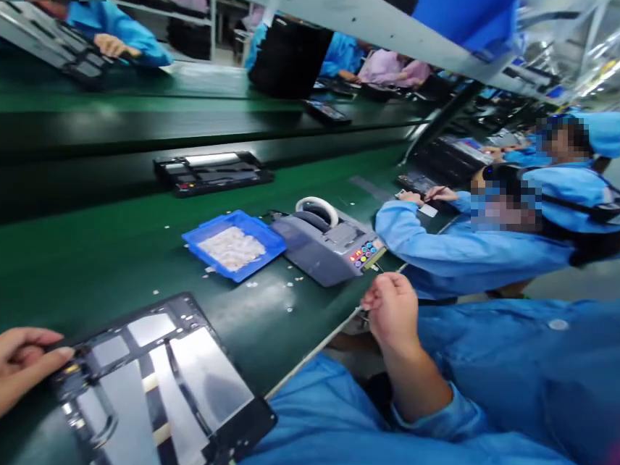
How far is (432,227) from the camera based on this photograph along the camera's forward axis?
0.784 metres

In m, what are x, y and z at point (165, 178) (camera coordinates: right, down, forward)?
(-0.330, -0.165, 0.526)

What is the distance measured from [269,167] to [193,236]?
35.0cm

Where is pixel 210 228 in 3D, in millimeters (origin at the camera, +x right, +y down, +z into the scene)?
(-181, -12, 424)

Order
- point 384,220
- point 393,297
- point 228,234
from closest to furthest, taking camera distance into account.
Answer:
point 393,297, point 228,234, point 384,220

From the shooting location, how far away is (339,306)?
0.455 meters

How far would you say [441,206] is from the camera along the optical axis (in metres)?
0.838

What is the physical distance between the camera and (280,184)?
0.645 m

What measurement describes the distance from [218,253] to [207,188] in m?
0.209

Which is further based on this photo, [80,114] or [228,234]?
[80,114]

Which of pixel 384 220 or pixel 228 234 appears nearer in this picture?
pixel 228 234

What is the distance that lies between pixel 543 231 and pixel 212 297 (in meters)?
0.739

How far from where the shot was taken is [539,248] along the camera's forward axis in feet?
1.720

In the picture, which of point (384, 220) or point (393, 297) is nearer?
point (393, 297)

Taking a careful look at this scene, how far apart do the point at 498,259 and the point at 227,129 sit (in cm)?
117.5

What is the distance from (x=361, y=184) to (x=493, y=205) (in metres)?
0.370

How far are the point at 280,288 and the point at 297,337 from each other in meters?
0.106

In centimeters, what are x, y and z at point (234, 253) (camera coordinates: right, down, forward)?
(-14.4, 5.1, 44.6)

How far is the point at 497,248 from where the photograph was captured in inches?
20.10

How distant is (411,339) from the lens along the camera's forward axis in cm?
31.6

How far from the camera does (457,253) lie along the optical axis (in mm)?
521

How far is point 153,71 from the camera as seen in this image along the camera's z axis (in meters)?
0.854

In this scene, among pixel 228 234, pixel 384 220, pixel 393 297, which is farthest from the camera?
pixel 384 220
